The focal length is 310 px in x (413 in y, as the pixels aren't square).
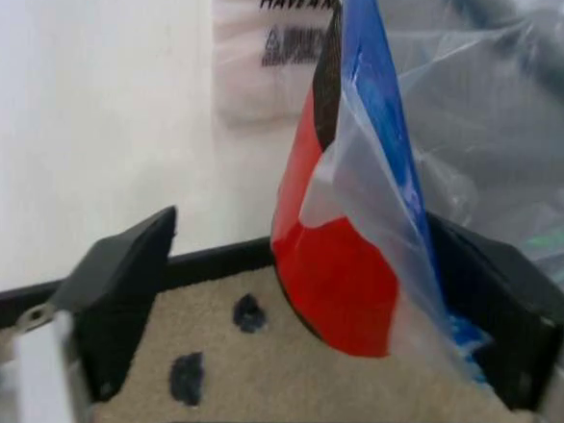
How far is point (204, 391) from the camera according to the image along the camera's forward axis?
0.43 m

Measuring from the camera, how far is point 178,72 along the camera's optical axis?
0.39m

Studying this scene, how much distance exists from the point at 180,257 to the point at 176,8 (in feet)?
0.92

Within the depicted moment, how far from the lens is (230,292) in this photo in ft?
1.75

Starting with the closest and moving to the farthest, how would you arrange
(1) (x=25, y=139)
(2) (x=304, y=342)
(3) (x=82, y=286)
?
(3) (x=82, y=286), (1) (x=25, y=139), (2) (x=304, y=342)

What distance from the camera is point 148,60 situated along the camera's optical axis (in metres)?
0.37

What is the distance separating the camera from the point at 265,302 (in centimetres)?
53.2

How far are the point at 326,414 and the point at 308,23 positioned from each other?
39.3 cm

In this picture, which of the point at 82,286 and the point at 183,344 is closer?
the point at 82,286

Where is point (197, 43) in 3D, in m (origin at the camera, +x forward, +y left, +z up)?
(0.382, 0.103, 0.154)

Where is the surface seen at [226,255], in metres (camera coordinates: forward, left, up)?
(0.536, 0.095, -0.057)

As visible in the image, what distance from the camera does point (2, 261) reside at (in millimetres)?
404

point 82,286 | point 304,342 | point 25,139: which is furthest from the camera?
point 304,342

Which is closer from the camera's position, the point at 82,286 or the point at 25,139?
the point at 82,286

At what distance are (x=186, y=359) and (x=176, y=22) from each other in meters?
0.34

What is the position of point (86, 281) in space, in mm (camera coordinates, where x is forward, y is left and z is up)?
(80, 52, -14)

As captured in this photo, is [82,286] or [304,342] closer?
[82,286]

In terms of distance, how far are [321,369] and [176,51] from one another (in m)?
0.39

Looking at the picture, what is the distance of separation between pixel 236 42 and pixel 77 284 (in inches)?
13.39

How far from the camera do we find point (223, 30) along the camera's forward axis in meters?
0.36

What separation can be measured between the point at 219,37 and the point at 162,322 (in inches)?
12.98

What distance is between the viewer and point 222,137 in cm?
44.6

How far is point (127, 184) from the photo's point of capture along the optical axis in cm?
42.3
